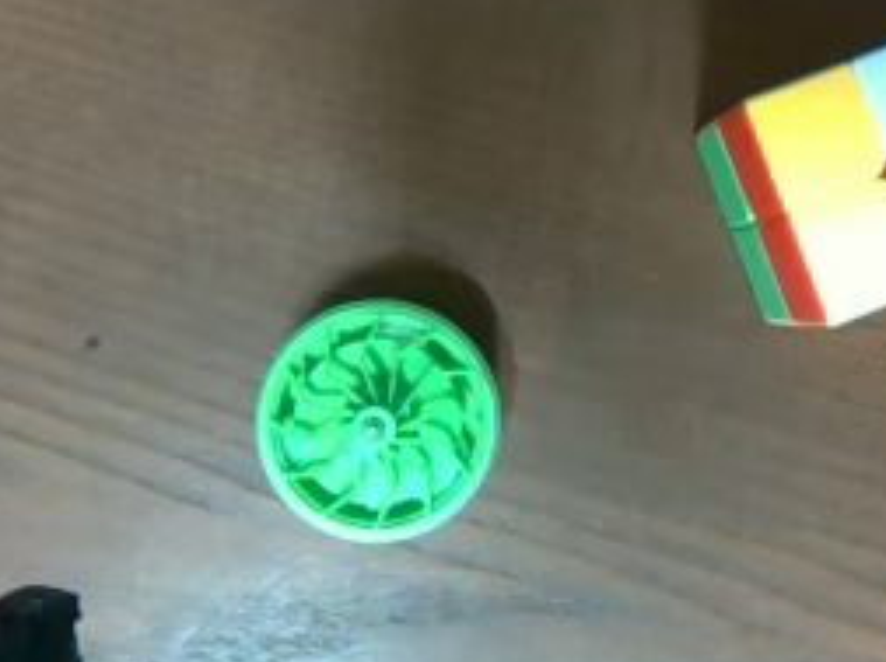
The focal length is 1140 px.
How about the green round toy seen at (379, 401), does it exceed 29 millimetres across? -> Yes.
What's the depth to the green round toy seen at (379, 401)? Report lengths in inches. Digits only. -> 9.5
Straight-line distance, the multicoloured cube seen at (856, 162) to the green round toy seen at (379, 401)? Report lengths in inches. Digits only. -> 4.4
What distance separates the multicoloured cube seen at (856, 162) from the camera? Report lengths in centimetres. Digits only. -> 23.1
